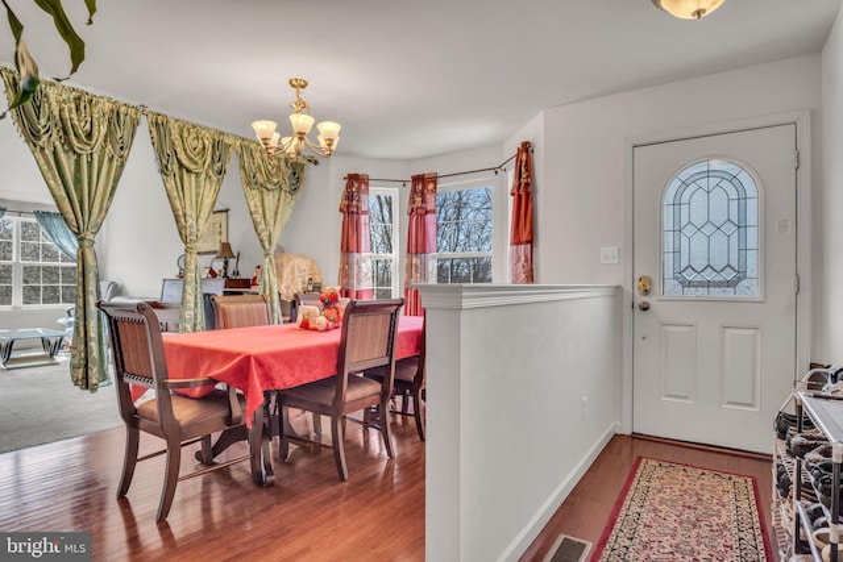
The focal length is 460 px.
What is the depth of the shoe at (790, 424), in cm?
176.5
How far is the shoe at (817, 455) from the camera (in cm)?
124.8
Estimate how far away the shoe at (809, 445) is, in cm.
135.7
